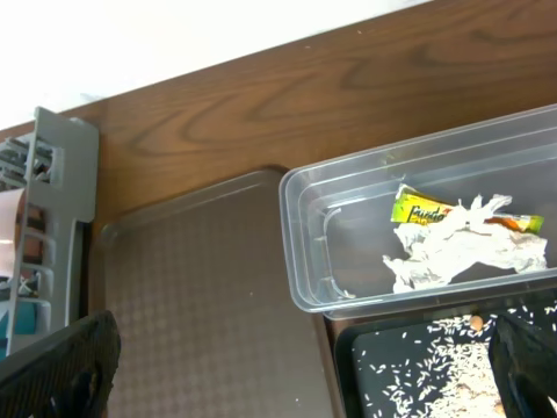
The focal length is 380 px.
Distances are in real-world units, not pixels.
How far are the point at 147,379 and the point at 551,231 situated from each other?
468mm

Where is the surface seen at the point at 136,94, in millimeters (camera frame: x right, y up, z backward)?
(-226, 182, -611)

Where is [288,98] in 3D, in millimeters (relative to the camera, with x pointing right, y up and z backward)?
(14, 150, -509)

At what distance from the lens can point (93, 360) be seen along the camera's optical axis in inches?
3.59

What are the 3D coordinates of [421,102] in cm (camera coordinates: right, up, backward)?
(17.2, 12.7, -44.0)

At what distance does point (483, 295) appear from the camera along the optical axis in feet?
1.145

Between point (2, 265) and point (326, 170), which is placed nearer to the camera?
point (326, 170)

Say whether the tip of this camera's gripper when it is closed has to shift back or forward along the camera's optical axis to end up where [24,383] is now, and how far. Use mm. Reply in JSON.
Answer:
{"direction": "back", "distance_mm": 22}

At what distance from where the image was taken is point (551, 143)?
357 mm

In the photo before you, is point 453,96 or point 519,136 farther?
point 453,96

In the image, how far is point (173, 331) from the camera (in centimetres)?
45.8

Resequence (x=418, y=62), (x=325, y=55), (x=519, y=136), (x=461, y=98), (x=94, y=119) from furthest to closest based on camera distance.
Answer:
(x=94, y=119), (x=325, y=55), (x=418, y=62), (x=461, y=98), (x=519, y=136)

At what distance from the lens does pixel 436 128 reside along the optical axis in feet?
1.390

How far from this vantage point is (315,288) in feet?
1.120

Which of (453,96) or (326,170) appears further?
(453,96)

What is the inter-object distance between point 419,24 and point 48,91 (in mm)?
564

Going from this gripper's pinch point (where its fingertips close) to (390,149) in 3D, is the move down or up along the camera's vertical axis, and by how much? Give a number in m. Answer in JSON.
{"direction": "up", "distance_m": 0.093}

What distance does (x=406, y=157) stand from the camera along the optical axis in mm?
376

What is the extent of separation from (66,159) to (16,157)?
0.087 metres

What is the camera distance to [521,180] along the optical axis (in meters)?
0.375

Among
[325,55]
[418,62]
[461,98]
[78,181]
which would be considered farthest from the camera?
[78,181]

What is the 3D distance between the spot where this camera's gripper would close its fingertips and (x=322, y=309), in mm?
220

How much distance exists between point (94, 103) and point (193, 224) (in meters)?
0.311

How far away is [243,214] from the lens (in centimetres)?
47.4

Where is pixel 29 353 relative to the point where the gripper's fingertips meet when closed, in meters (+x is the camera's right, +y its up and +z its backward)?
(-0.054, 0.006, 0.019)

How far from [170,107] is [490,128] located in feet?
1.441

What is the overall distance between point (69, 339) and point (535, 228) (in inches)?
15.07
